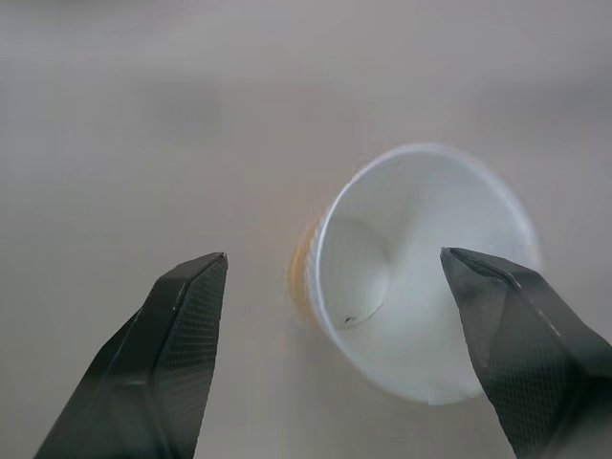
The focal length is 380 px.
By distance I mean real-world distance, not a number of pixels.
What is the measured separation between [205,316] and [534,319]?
0.207 feet

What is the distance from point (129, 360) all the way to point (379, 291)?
0.476ft

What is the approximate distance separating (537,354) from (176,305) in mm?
64

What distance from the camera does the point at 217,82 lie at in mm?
192

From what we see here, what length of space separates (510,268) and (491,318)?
1.1cm

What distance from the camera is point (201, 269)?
83mm

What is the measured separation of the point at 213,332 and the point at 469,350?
0.060m

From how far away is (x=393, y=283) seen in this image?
0.188m

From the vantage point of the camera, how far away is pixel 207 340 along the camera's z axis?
8.4 centimetres

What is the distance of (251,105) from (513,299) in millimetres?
162

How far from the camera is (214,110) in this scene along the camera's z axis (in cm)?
19.1

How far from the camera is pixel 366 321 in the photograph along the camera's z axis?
184 millimetres

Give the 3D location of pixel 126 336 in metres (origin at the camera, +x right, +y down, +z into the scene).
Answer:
(-0.029, 0.017, 0.063)

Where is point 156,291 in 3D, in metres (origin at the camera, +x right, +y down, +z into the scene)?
(-0.028, 0.011, 0.072)

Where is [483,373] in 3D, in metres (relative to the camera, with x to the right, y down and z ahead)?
(0.039, 0.031, 0.082)

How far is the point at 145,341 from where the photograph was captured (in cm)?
6.2

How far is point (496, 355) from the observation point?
0.250 feet

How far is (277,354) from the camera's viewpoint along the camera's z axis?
16.9cm
